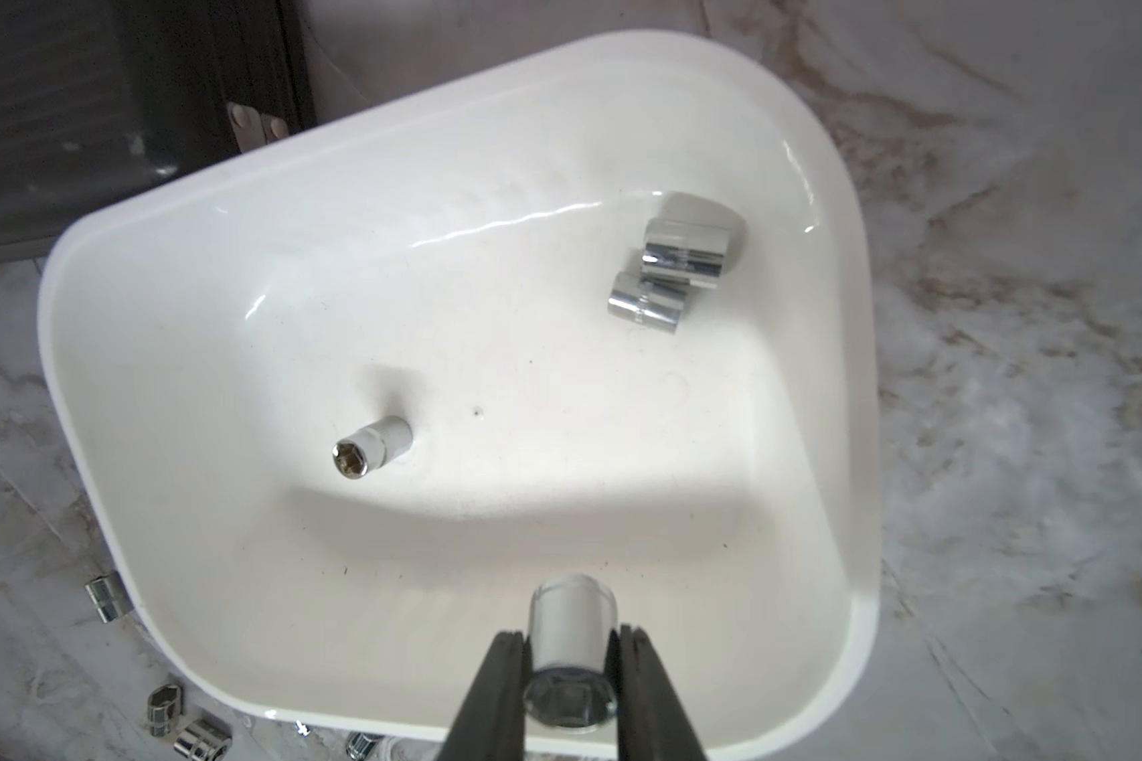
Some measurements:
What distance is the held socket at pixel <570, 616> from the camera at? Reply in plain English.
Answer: It's about 0.090 metres away.
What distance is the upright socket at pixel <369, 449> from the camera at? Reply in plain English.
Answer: It's about 0.170 metres away.
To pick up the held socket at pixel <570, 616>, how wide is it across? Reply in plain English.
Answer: Close to 0.014 metres.
